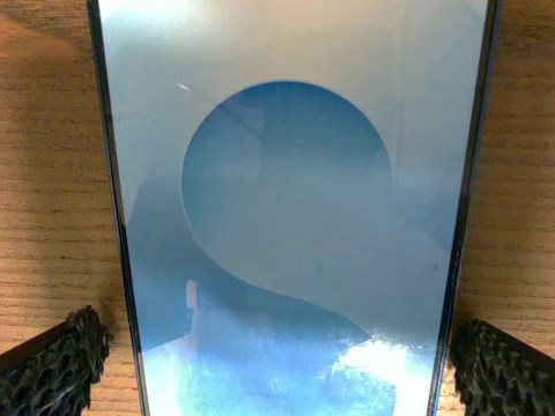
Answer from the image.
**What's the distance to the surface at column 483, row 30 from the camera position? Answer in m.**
0.072 m, roughly.

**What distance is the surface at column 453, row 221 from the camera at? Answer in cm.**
Approximately 8.1 cm.

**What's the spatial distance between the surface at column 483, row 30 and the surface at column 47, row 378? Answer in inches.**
That's roughly 4.2 in.

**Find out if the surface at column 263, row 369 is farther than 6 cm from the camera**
yep

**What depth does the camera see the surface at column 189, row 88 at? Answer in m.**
It's about 0.075 m away.

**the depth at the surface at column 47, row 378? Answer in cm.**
About 6.9 cm.

